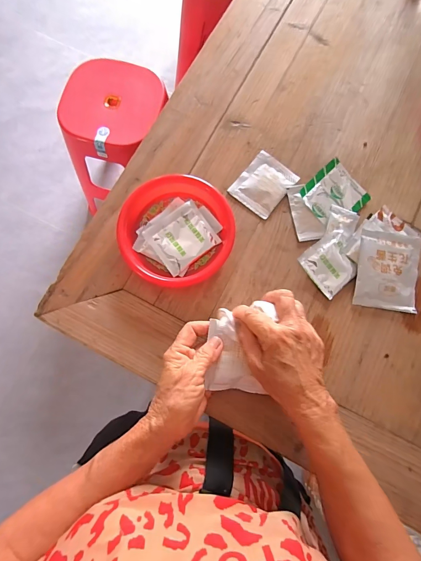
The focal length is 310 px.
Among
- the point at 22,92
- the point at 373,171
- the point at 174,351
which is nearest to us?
the point at 174,351

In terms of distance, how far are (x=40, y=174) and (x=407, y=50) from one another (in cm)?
131.9

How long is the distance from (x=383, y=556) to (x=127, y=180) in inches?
18.67

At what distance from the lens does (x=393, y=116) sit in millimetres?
449

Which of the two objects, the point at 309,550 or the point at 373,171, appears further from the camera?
the point at 373,171

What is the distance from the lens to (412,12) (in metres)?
0.491

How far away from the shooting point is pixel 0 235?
1.259 m

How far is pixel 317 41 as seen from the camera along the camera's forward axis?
1.550 feet

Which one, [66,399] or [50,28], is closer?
[66,399]

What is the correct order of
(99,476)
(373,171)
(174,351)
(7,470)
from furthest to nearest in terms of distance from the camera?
(7,470) > (373,171) > (174,351) > (99,476)

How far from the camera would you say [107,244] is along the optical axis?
1.325 ft

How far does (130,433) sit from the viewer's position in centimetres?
29.7

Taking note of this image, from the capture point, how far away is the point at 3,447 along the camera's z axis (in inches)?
44.16

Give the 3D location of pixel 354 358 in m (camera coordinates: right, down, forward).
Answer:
(0.176, 0.095, 0.380)

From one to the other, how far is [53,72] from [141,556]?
5.934 ft

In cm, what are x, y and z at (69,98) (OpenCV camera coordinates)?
(-39.4, -50.7, 86.5)

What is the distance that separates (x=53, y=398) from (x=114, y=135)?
3.157ft

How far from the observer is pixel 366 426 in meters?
0.365

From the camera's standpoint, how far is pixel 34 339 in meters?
1.170

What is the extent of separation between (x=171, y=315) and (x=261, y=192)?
20.1cm

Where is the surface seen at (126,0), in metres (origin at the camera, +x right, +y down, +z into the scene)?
(-0.427, -1.425, 1.581)

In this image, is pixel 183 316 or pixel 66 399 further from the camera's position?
pixel 66 399

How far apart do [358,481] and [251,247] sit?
0.270m
